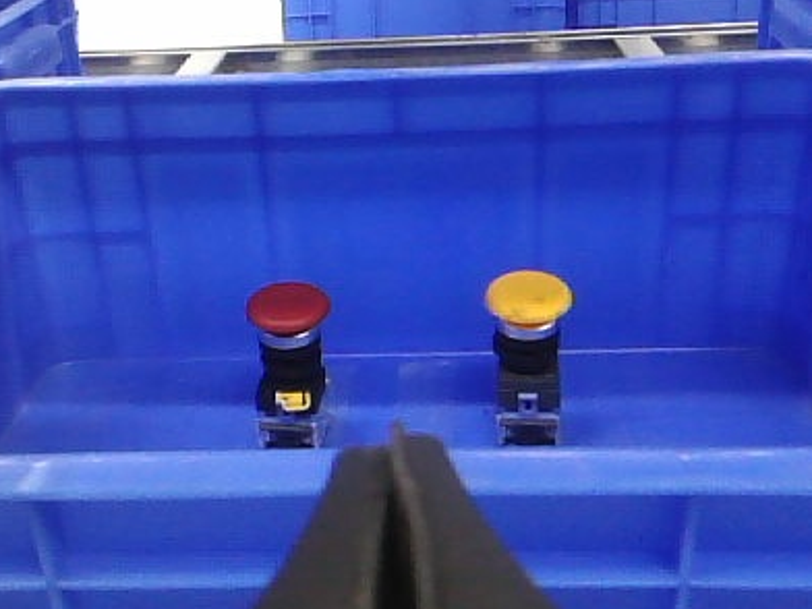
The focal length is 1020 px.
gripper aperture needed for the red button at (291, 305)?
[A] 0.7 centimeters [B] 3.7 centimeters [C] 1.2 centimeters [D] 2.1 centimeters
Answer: B
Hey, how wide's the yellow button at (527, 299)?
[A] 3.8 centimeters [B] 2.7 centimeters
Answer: A
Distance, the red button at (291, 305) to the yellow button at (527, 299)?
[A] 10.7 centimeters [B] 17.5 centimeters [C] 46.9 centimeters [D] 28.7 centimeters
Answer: A
